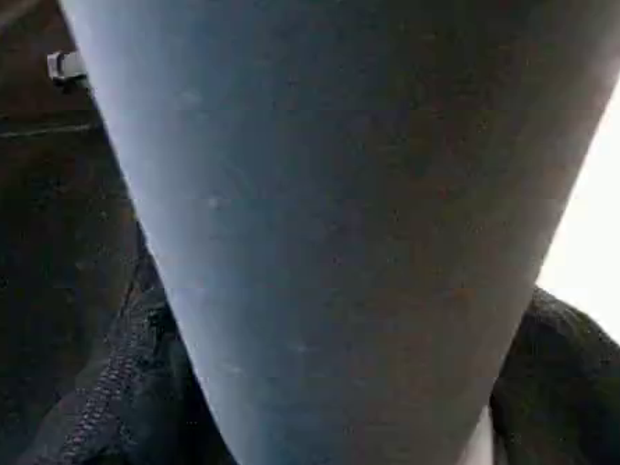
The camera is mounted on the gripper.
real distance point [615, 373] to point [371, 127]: 5.5 cm
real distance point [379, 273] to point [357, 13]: 2.0 cm
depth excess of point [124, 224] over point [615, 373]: 12.1 cm
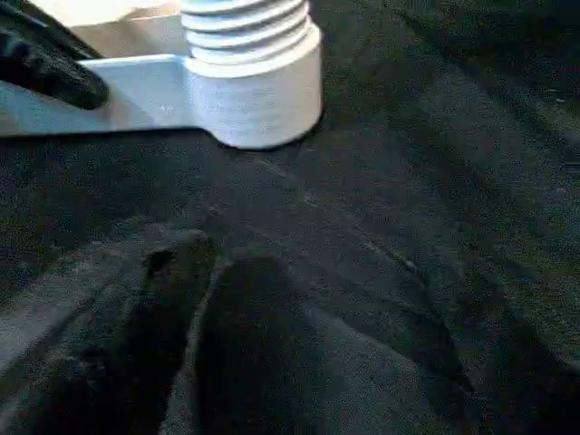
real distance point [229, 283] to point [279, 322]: 1.8 cm
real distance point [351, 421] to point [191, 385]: 3.6 cm
